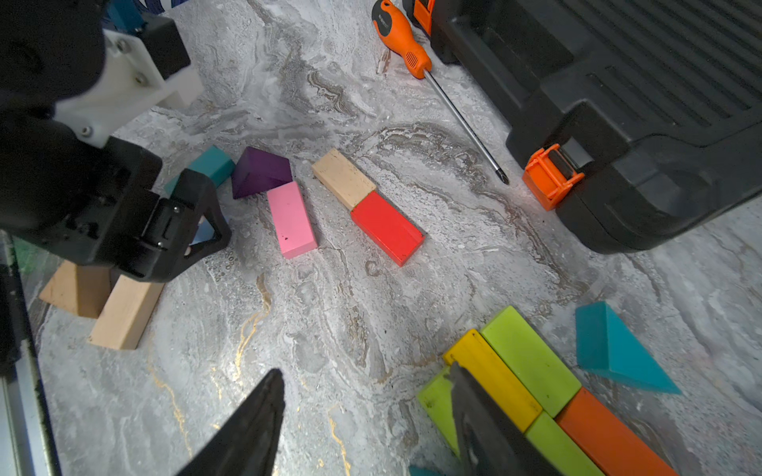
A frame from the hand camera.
Question: Find the distance between the screwdriver @ (390, 20) and the purple block @ (263, 169). Report lengths in mm. Reply in plain English.
Answer: Around 216 mm.

Question: Guess the length of the pink block @ (297, 242). Report lengths in mm. Reply in plain English.
Answer: Looks like 62 mm.

Question: How wide is the pink block @ (297, 242), for grasping purposes, in mm? Reply in plain English.
Answer: It's about 28 mm across.

